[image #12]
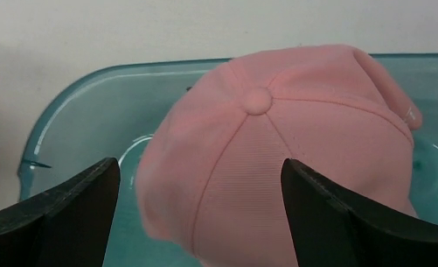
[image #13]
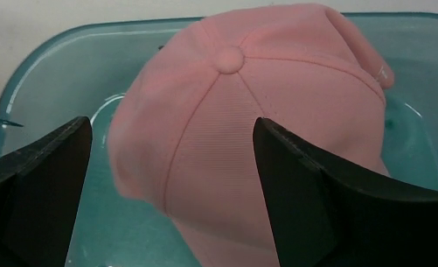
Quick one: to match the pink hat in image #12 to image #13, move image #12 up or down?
Up
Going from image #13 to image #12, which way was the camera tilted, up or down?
Up
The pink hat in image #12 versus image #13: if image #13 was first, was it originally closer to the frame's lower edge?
No
